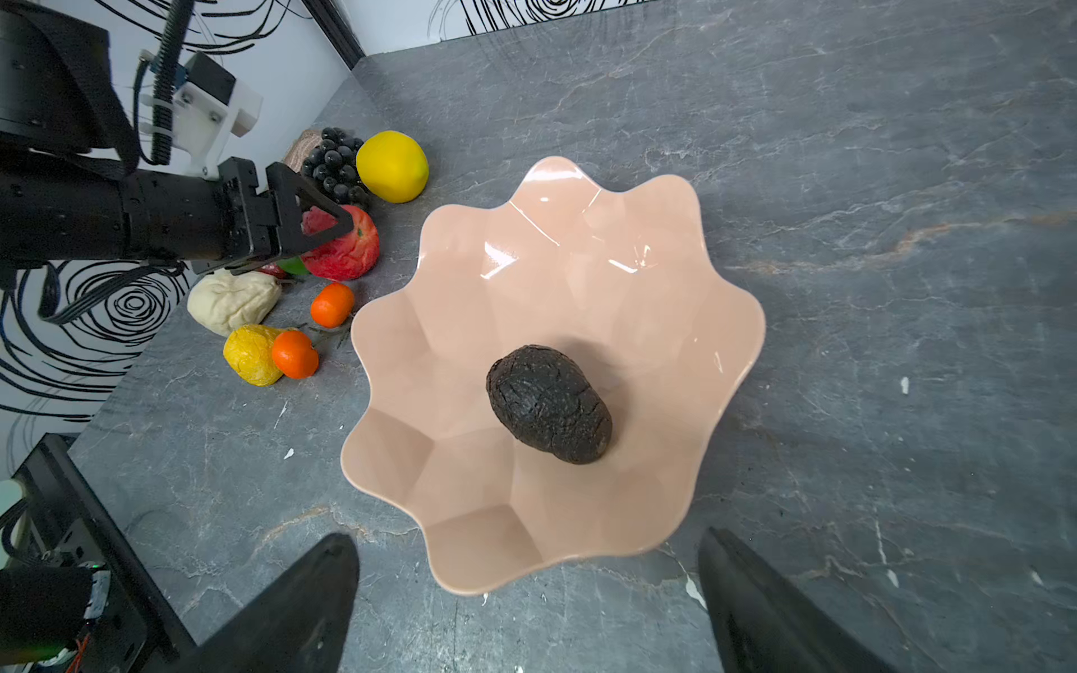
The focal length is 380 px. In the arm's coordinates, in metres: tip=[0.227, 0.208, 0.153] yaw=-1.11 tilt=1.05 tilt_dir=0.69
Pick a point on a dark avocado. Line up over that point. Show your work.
Dark avocado: at (547, 405)
Spot straight below the gripper: (595, 559)
Gap right in the picture ~ -0.019 m
Gap up in the picture ~ 0.068 m
Picture right, in the arm's axes = (cos(yaw), sin(yaw)) = (cos(-1.11), sin(-1.11)) = (0.445, -0.896)
Picture up, in the arm's axes = (-sin(yaw), cos(yaw)) = (0.896, 0.445)
Move = gap right * picture right + gap up * picture up = -0.019 * (0.445, -0.896) + 0.068 * (0.896, 0.445) = (0.052, 0.047) m
New position = tip + move = (0.227, 0.208) + (0.052, 0.047) = (0.279, 0.255) m
Length of the move = sqrt(0.052**2 + 0.047**2) = 0.070 m
Lined up before moving (within 0.02 m)? 0.070 >= 0.02, so no
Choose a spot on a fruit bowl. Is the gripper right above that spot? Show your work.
Fruit bowl: at (578, 270)
Spot straight below the gripper: (595, 559)
Gap right in the picture ~ -0.003 m
Gap up in the picture ~ 0.179 m
Picture right, in the arm's axes = (cos(yaw), sin(yaw)) = (cos(-1.11), sin(-1.11)) = (0.445, -0.896)
Picture up, in the arm's axes = (-sin(yaw), cos(yaw)) = (0.896, 0.445)
Move = gap right * picture right + gap up * picture up = -0.003 * (0.445, -0.896) + 0.179 * (0.896, 0.445) = (0.159, 0.082) m
New position = tip + move = (0.227, 0.208) + (0.159, 0.082) = (0.386, 0.290) m
Length of the move = sqrt(0.159**2 + 0.082**2) = 0.179 m
Lined up (within 0.02 m)? 0.179 >= 0.02, so no
